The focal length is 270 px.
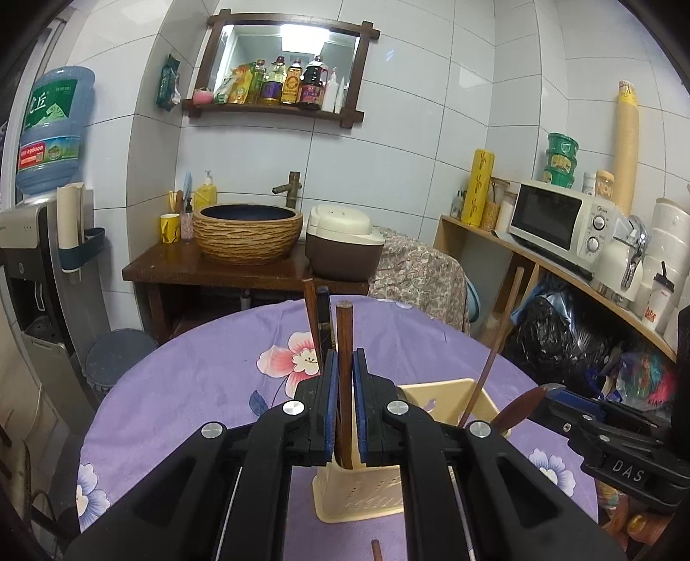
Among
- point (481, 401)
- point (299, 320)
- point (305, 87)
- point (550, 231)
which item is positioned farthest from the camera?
point (305, 87)

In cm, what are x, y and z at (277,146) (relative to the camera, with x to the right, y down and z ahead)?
(-28.7, -59.7, 96.6)

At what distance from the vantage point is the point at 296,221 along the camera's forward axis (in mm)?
793

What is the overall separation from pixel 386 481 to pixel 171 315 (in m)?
0.904

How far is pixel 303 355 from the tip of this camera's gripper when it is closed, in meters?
0.324

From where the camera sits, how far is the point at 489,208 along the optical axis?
1.032 metres

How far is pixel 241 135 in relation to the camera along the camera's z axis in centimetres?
90.9

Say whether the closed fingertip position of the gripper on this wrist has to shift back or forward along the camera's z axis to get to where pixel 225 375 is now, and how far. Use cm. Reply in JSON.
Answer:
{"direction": "forward", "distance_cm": 22.5}

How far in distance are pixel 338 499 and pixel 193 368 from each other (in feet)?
1.004

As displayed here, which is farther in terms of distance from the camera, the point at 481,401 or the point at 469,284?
the point at 469,284

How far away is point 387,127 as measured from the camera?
1018 millimetres

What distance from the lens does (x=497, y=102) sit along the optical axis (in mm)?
970

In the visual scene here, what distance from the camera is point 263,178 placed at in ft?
3.319

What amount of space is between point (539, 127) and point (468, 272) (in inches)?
33.36

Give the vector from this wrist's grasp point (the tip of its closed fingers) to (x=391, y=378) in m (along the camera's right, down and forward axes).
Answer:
(0.075, 0.112, 0.287)

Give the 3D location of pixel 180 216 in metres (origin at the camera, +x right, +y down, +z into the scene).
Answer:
(-0.647, -0.286, 0.860)

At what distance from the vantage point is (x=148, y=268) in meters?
0.641

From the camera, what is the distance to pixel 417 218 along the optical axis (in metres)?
1.241

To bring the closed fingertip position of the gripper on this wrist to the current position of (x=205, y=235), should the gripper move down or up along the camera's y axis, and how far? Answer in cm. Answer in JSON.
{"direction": "up", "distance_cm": 19.4}

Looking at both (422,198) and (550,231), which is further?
(422,198)

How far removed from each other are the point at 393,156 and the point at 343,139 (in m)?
0.241

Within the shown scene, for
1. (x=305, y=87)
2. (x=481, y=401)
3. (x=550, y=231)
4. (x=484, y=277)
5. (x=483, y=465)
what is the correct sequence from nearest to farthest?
1. (x=483, y=465)
2. (x=481, y=401)
3. (x=550, y=231)
4. (x=305, y=87)
5. (x=484, y=277)

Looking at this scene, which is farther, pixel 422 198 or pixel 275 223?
pixel 422 198

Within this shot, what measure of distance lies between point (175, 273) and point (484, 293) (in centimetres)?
127.9

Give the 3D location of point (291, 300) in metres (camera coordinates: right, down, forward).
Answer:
(-0.114, 0.024, 0.546)

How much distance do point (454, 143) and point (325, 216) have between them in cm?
89.8

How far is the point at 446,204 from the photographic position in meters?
1.239
